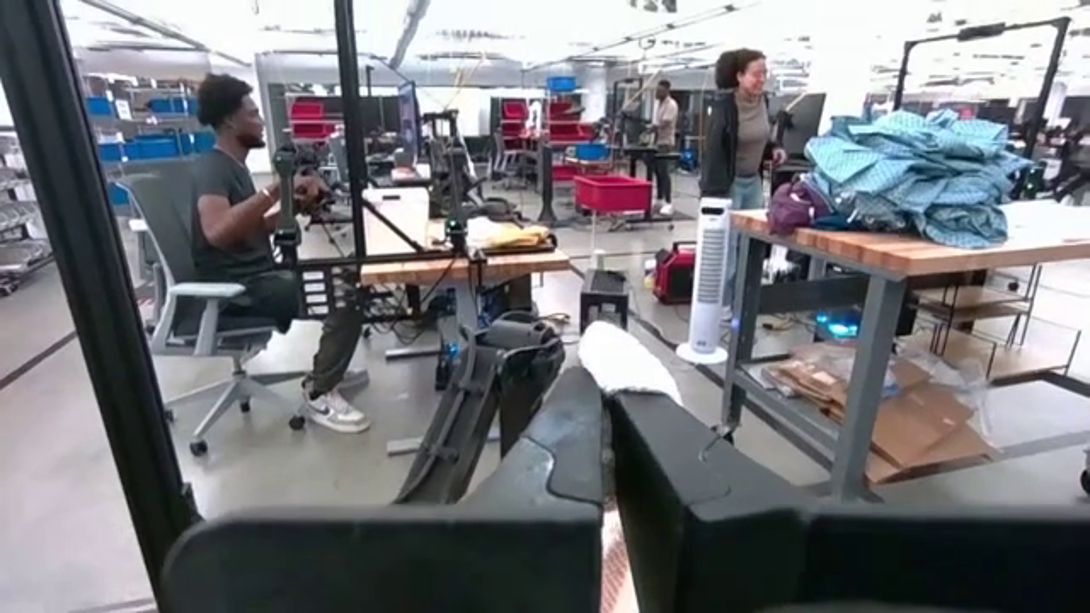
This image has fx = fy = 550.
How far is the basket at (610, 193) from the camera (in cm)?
445.7
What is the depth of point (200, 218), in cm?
220.2
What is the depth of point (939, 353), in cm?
207.8
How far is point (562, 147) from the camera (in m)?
5.705
